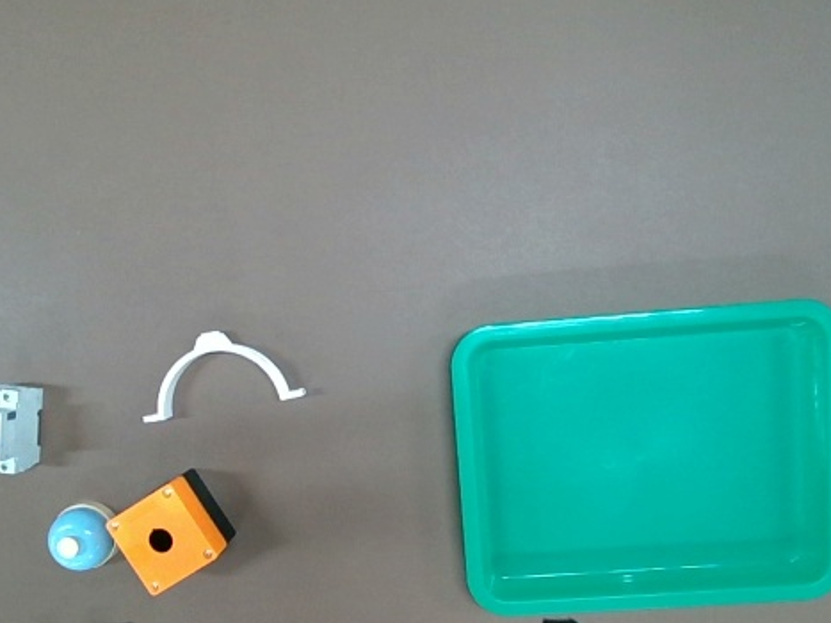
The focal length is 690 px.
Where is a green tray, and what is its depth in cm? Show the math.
Position in the image: (652, 456)
Edges: (645, 314), (665, 605)
Span in pixels = √((665 - 645)² + (605 - 314)²) = 292 px
Physical span ≈ 25.6 cm
Distance from the camera = focal length · physical span / span in pixels = 690 · 25.6 / 292 = 60.5 cm
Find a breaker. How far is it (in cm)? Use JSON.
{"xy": [2, 426], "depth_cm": 59.6}
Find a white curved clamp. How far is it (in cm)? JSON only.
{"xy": [212, 344], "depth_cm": 62.1}
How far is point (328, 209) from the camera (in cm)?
61.4
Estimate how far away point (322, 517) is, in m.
0.65
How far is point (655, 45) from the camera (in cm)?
57.9
